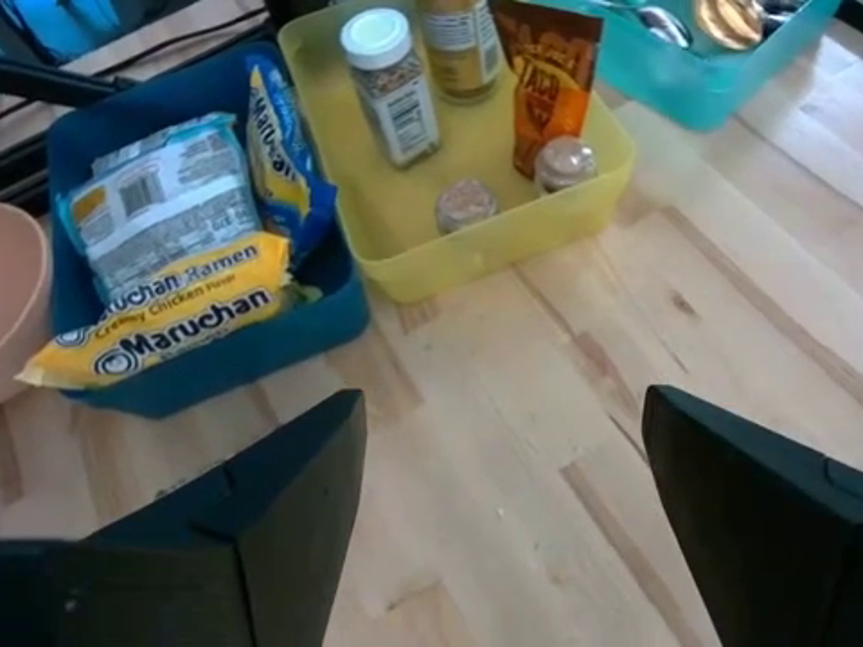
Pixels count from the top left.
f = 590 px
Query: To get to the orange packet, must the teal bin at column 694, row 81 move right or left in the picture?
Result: left
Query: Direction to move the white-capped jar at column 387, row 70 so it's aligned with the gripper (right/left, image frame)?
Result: right
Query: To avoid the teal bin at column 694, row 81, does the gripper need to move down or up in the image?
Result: down
